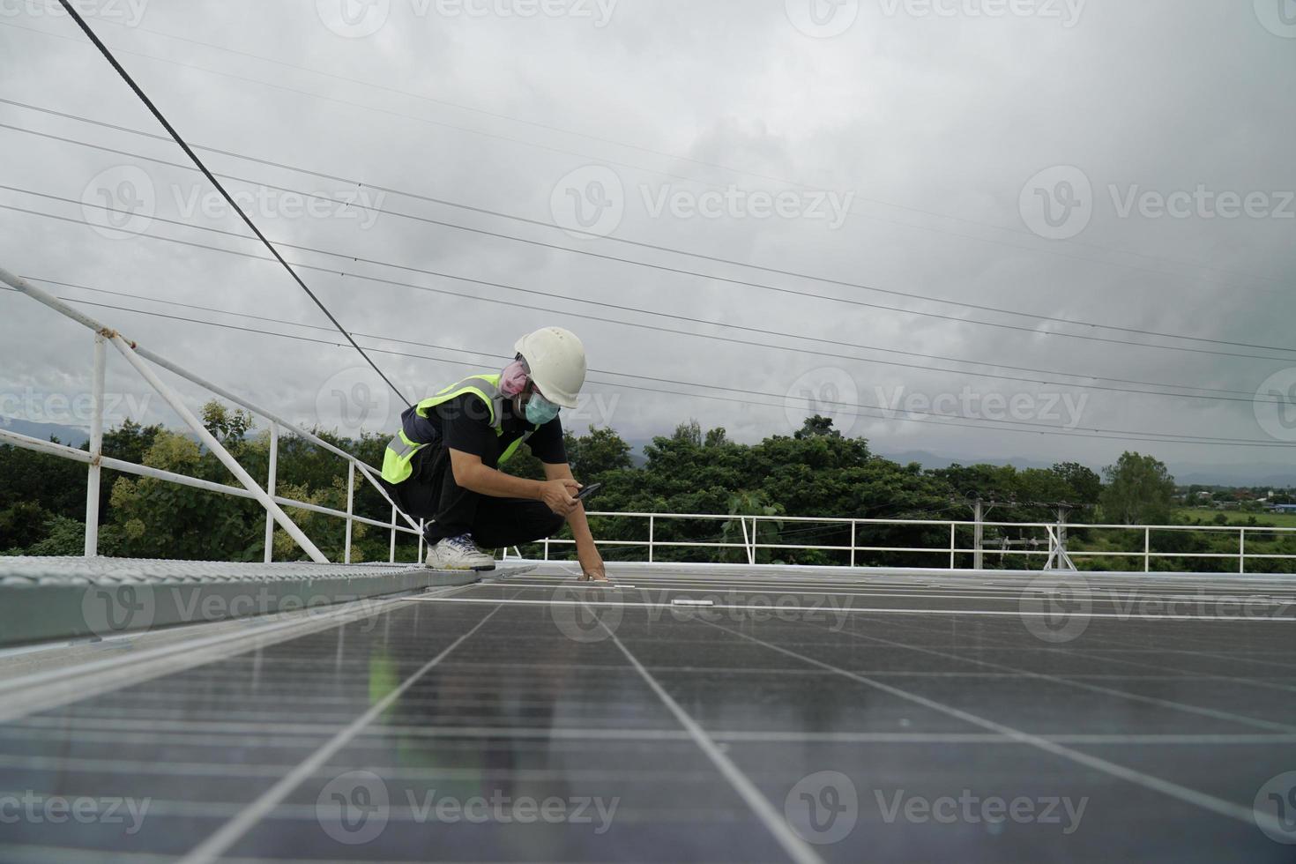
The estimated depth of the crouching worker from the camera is 3.41 metres.
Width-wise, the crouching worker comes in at 0.90 metres.
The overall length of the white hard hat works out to 0.31 metres.
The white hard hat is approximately 0.21 metres in width.
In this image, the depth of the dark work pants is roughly 3.57 metres.
